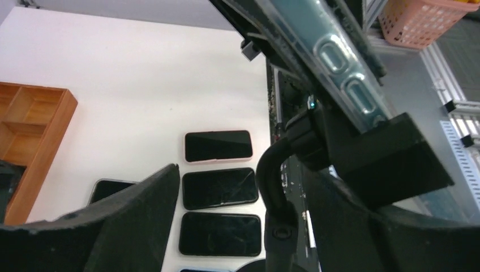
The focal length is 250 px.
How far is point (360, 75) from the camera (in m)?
0.078
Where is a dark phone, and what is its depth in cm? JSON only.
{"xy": [219, 188], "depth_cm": 49.3}
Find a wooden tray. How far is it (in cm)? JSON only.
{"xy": [37, 107], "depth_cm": 52.8}
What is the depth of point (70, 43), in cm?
63.0
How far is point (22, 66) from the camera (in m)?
0.577
